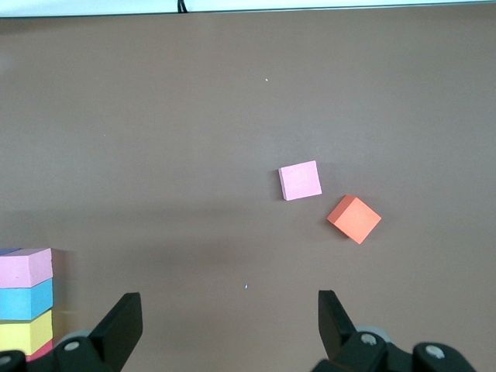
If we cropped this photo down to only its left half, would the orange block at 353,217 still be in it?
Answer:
No
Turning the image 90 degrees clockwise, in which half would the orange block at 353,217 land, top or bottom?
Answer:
Bottom
